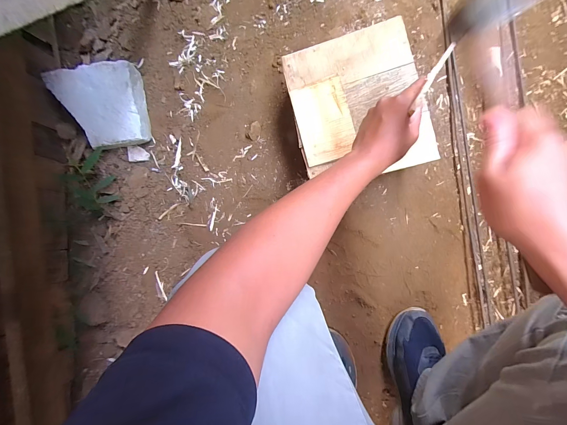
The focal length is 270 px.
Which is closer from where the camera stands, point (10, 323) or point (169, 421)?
point (169, 421)

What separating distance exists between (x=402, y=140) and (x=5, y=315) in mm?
694

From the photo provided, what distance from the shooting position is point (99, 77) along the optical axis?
642 mm

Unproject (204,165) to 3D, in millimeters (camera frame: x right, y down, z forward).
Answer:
(-202, -119, 685)

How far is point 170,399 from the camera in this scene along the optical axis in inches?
5.24

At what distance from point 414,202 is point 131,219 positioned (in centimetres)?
69.5

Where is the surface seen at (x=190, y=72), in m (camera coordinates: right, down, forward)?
(-0.236, -0.357, 0.683)

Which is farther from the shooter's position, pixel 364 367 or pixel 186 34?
pixel 186 34

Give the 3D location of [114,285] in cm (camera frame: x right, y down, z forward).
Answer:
(-46.1, 20.1, 73.6)

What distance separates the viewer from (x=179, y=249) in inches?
27.35

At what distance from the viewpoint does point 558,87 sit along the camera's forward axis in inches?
25.46

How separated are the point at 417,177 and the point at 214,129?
496mm

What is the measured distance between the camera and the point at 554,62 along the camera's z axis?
2.136ft

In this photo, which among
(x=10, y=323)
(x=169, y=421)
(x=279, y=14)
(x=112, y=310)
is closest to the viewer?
(x=169, y=421)

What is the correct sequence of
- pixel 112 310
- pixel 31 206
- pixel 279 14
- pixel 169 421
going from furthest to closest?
pixel 112 310 → pixel 279 14 → pixel 31 206 → pixel 169 421

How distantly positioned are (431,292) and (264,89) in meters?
0.60

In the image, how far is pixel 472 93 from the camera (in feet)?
2.06

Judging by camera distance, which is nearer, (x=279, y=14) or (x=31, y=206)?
(x=31, y=206)

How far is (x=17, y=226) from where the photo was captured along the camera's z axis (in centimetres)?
52.1

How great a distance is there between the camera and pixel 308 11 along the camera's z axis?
0.61 metres

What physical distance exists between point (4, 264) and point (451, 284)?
890mm

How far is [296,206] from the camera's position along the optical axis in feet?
0.87

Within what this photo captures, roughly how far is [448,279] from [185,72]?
2.630 ft
